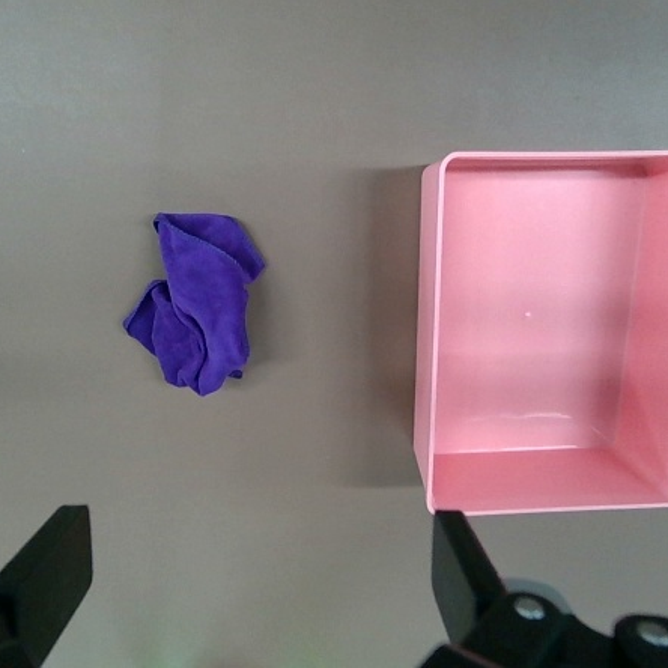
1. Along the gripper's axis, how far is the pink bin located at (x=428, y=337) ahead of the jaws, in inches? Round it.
About 14 in along the axis.
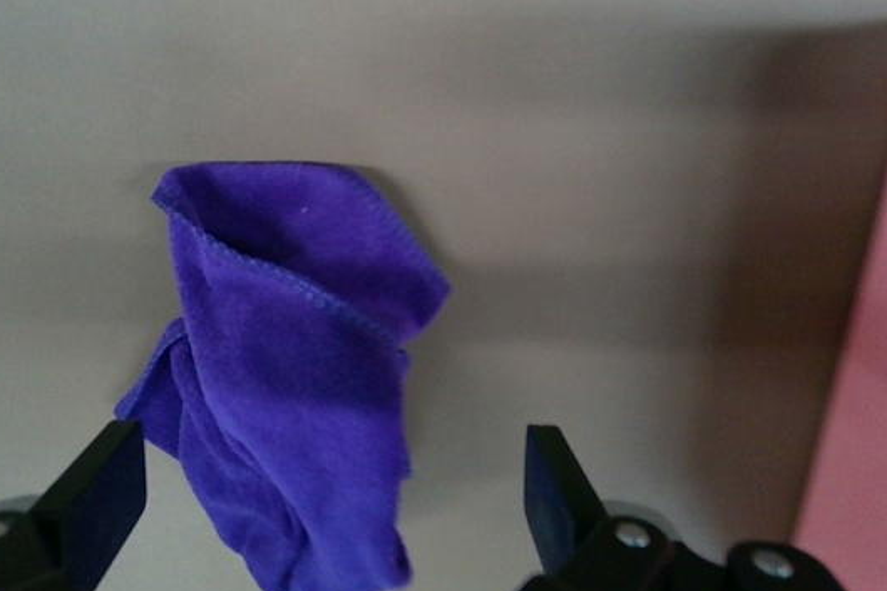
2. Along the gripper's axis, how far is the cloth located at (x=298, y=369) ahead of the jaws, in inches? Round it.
About 1 in along the axis.
